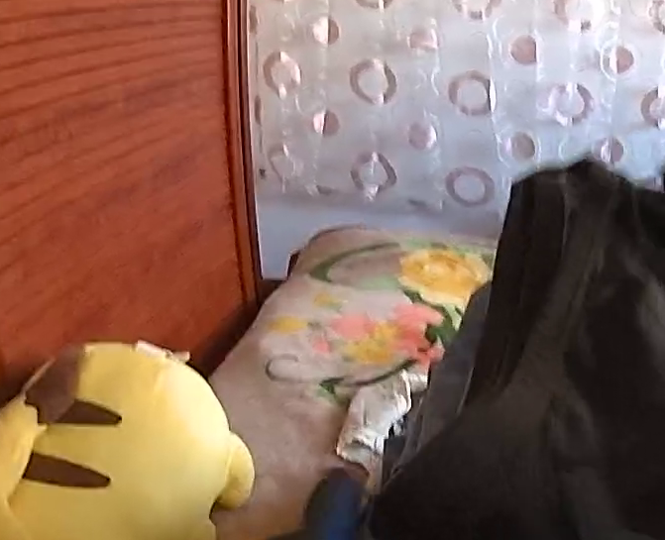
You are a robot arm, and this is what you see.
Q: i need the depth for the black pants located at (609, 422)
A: 16.5 cm.
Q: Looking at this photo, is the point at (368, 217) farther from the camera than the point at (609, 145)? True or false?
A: True.
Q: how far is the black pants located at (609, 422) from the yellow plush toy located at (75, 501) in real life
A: 44.4 cm.
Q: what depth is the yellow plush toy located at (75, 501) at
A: 45.4 cm.
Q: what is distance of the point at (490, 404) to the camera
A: 17.5 cm.
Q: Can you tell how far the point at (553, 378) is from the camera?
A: 17.9 cm.
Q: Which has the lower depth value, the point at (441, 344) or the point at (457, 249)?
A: The point at (441, 344).
